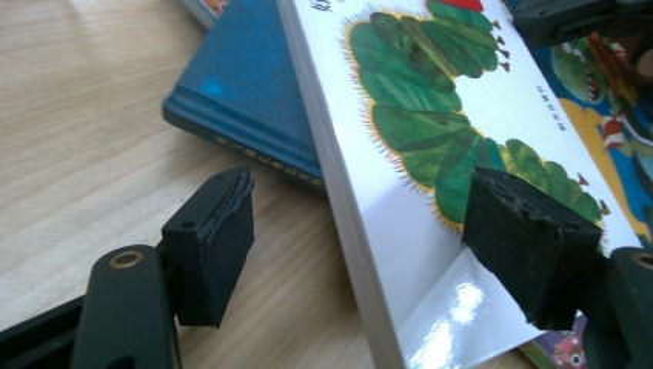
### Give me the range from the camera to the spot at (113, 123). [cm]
12.1cm.

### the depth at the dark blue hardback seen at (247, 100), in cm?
11.2cm.

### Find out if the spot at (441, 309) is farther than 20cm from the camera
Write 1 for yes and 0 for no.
0

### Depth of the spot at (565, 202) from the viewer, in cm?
11.9cm.

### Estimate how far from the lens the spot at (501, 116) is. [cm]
13.7cm.

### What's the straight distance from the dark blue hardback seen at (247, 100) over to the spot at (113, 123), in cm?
5.2cm.

